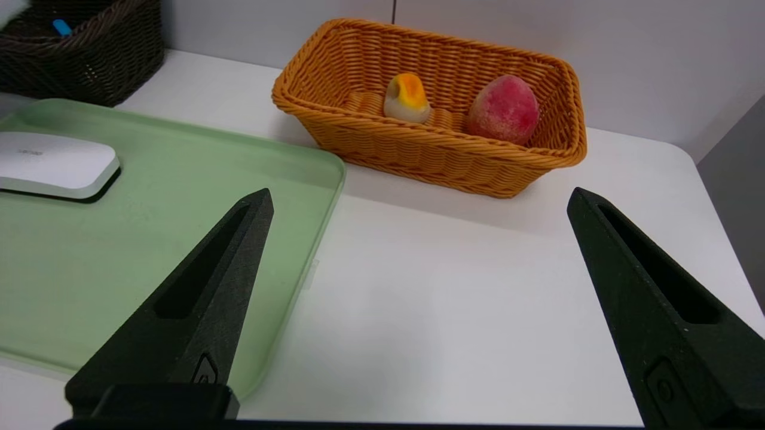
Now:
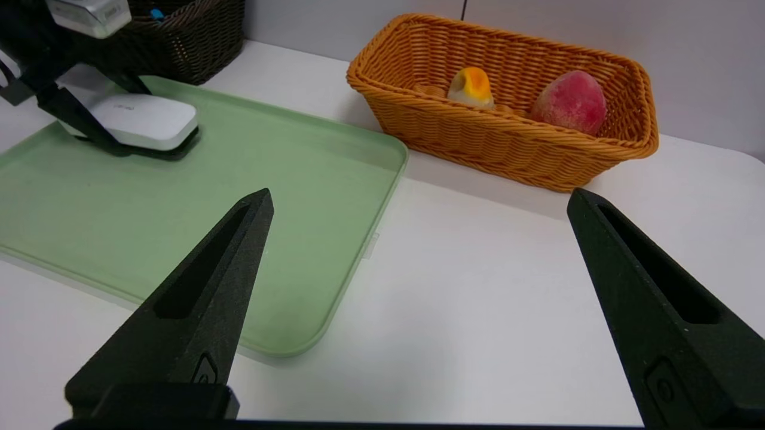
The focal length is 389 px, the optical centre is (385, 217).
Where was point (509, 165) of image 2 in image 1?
[448, 175]
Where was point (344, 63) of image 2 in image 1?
[275, 72]
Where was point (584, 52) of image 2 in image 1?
[516, 54]
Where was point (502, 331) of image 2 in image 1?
[447, 352]
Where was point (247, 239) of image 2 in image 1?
on the gripper
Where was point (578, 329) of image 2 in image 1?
[520, 341]
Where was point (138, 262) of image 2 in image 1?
[54, 319]
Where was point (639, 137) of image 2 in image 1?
[569, 144]
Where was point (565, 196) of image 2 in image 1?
[505, 201]
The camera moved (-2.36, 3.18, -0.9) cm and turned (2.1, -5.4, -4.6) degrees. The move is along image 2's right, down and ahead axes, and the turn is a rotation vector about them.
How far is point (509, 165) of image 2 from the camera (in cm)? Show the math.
Match in image 1: (448, 175)
Lens distortion: small
Corrected for the turn = (448, 175) rotated by (-2.1, 5.4, 4.6) degrees = (489, 195)
Shift in y = 195 - 165 = 30 px
Pixels from centre = 195 - 217 = -22 px
Depth = (focal length · move down - pixels from centre · move ahead) / shift = (389 · 3.18 - (-22) · (-0.9)) / 30 = (1237.02 - 19.8) / 30 = 1217.22 / 30 = 40.6 cm
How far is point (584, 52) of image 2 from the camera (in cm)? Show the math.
Match in image 1: (516, 54)
Lens distortion: small
Corrected for the turn = (516, 54) rotated by (-2.1, 5.4, 4.6) degrees = (569, 77)
Shift in y = 77 - 52 = 25 px
Pixels from centre = 77 - 217 = -140 px
Depth = (focal length · move down - pixels from centre · move ahead) / shift = (389 · 3.18 - (-140) · (-0.9)) / 25 = (1237.02 - 126) / 25 = 1111.02 / 25 = 44.4 cm
